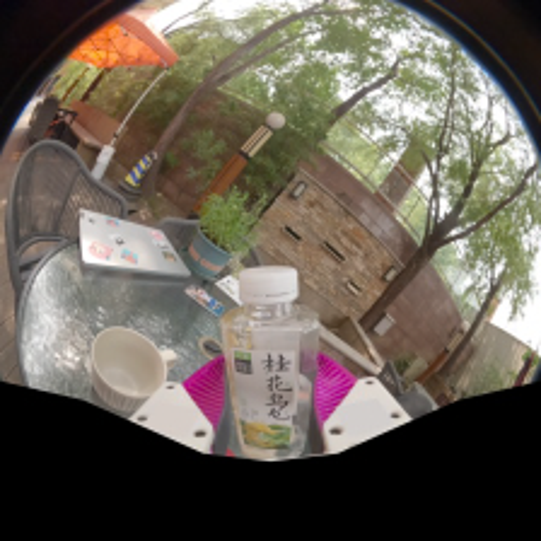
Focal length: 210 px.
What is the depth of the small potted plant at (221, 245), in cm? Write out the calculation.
Physical size ~ 25.9 cm
Endpoints: (212, 276), (237, 193)
Size in the image = sqrt((237 - 212)**2 + (276 - 193)**2) = 87 px
Depth = focal length * physical size / size in the image = 210 * 25.9 / 87 = 62.5 cm
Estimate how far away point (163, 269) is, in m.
0.468
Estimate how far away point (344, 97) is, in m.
2.549
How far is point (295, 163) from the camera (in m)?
2.481
